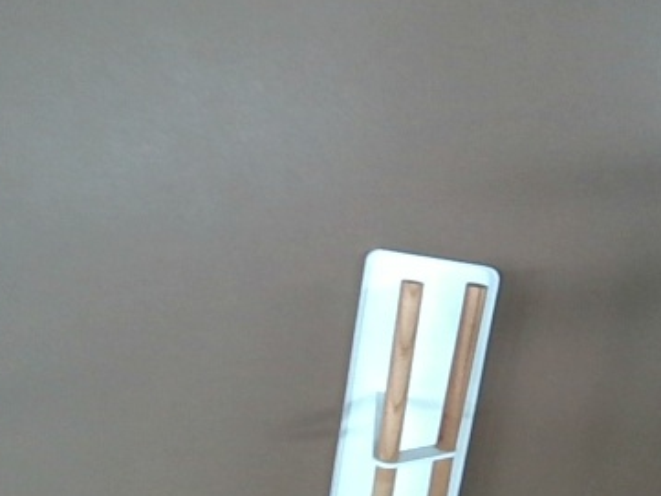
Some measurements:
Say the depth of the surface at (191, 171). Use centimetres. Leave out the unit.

57.2

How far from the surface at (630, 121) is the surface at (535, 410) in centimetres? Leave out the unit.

24.3

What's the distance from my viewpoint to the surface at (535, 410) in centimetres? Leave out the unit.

56.5

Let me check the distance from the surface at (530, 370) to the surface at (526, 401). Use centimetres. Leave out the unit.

2.7

